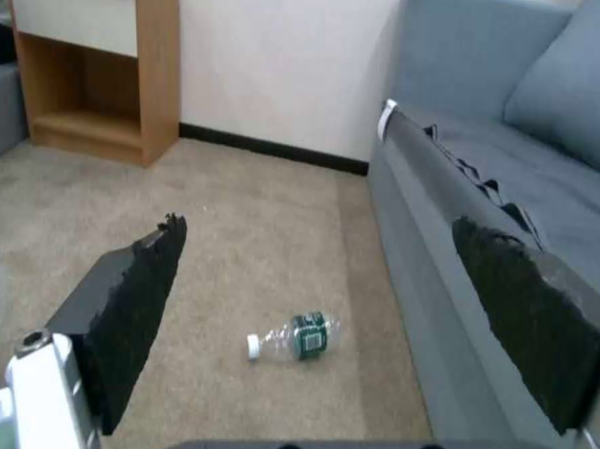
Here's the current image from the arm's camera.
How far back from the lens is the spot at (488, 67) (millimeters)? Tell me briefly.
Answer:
Along the camera's viewing axis, the spot at (488, 67) is 1104 millimeters out.
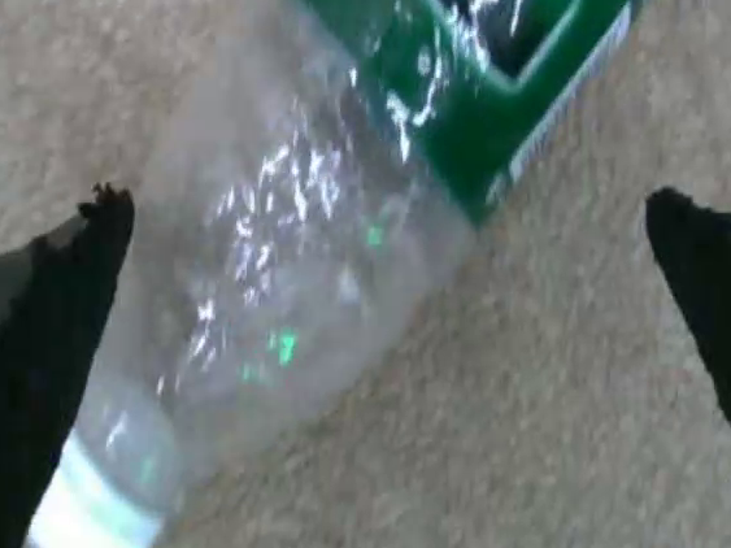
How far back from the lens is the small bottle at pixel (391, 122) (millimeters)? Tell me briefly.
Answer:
Along the camera's viewing axis, the small bottle at pixel (391, 122) is 112 millimeters out.
